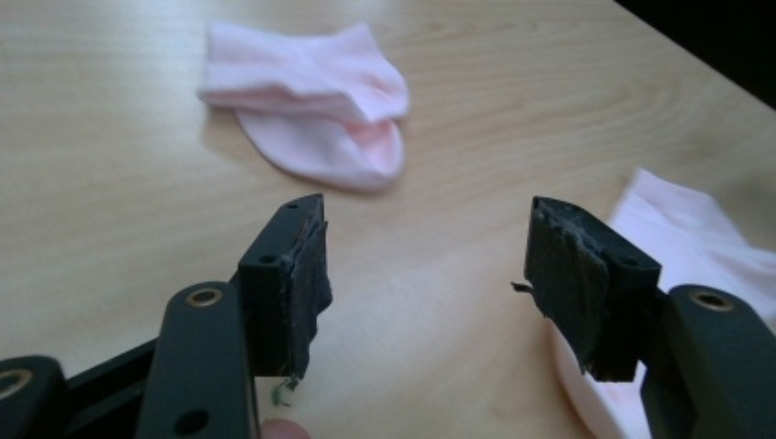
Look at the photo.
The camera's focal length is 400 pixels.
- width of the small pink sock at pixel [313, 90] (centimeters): 8.4
